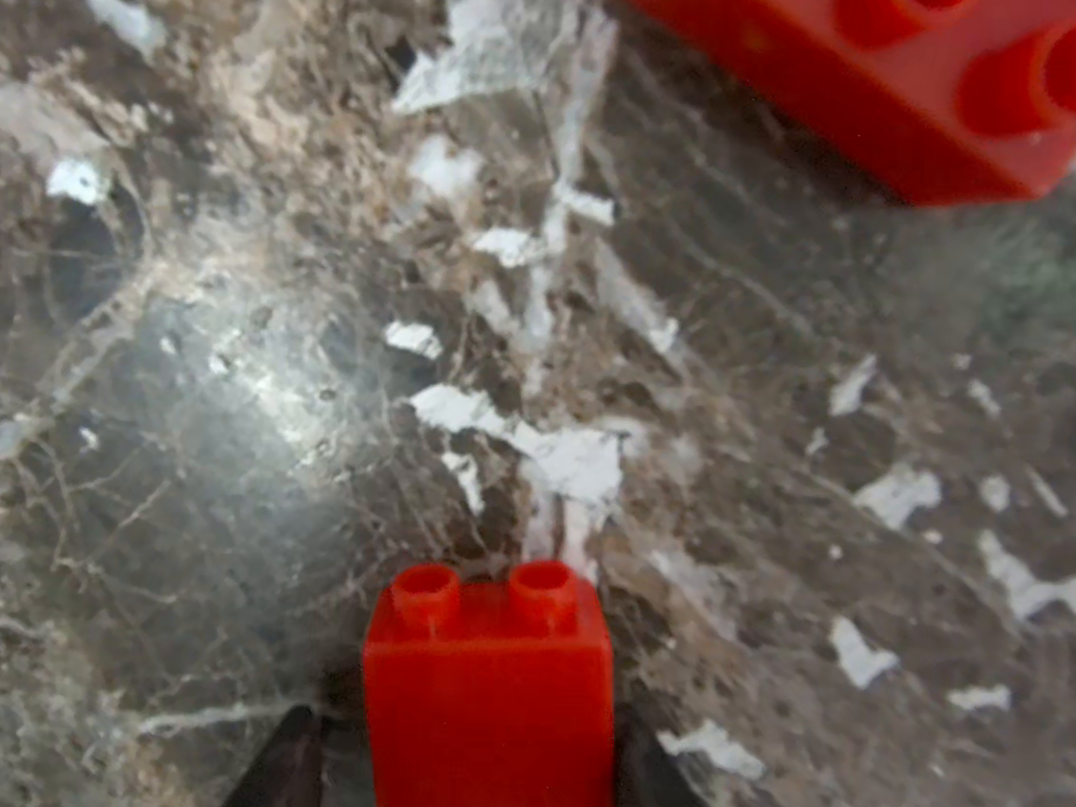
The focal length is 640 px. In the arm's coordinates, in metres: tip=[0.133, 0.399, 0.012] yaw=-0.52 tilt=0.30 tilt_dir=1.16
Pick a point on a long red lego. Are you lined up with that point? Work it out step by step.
Long red lego: at (486, 658)
Going straight down, the gripper lands at: (459, 741)
Error right in the picture ~ 0.003 m
Error up in the picture ~ 0.020 m
Picture right, in the arm's axes = (cos(yaw), sin(yaw)) = (cos(-0.52), sin(-0.52)) = (0.868, -0.497)
Picture up, in the arm's axes = (-sin(yaw), cos(yaw)) = (0.497, 0.868)
Move = error right * picture right + error up * picture up = 0.003 * (0.868, -0.497) + 0.020 * (0.497, 0.868) = (0.013, 0.016) m
Goal = tip + move = (0.133, 0.399) + (0.013, 0.016) = (0.146, 0.415) m
Distance to move = sqrt(0.013**2 + 0.016**2) = 0.021 m
Lined up (within 0.02 m)? 0.021 >= 0.02, so no
